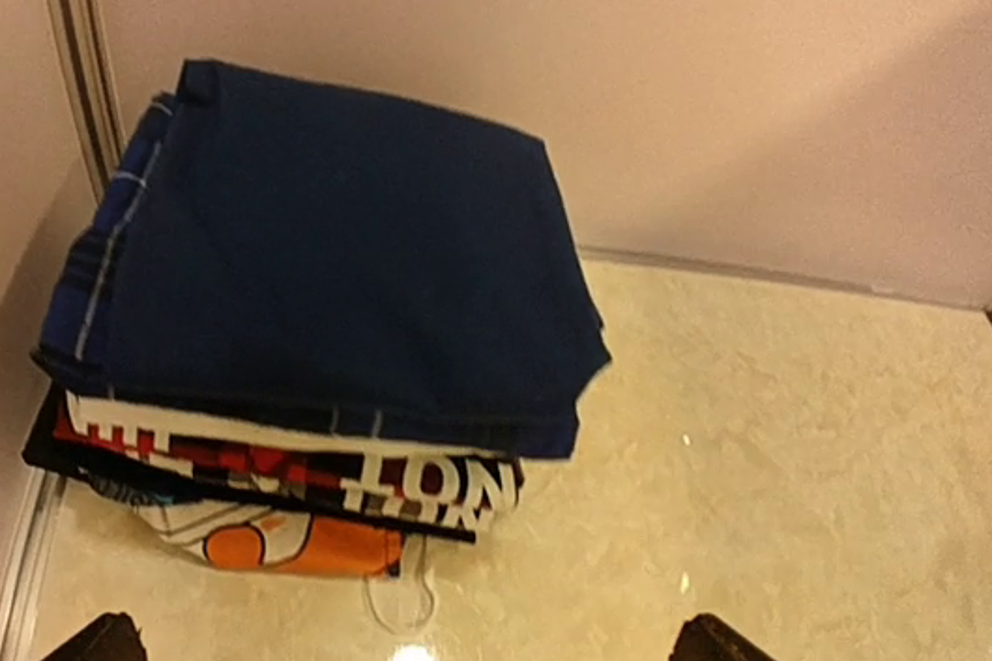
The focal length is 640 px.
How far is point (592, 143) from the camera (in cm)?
54.5
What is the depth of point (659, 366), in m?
0.542
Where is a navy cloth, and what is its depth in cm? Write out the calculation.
Pixel: (354, 249)
Opposite edges: (134, 221), (588, 296)
Apparent size = sqrt((588 - 134)**2 + (296 - 221)**2) = 460 px
Actual size ~ 22.5 cm
Depth = focal length * actual size / apparent size = 640 * 22.5 / 460 = 31.3 cm
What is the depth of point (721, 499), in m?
0.463
